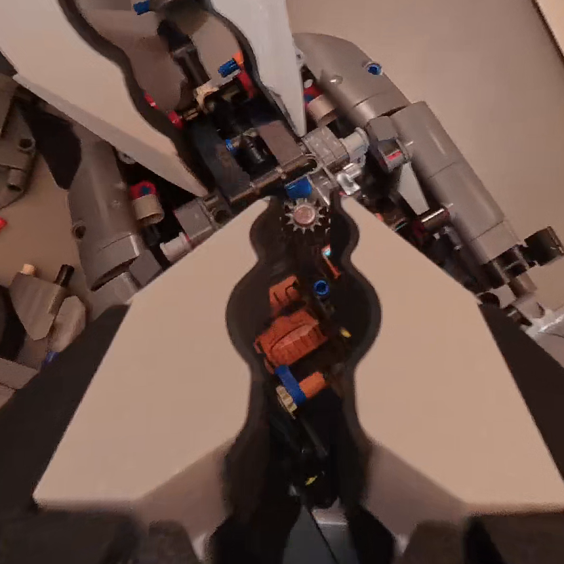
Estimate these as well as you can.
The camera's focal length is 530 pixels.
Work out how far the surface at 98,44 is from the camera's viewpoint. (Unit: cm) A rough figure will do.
It's about 14 cm away.

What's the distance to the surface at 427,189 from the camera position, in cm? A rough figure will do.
Maybe 17 cm.

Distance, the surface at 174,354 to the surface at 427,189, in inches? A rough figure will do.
Looks like 4 in.

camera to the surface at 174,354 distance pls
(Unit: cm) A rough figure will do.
It's about 9 cm away.

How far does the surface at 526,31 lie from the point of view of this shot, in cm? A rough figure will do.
It's roughly 23 cm from the lens.

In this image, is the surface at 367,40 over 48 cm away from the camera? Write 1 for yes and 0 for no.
0

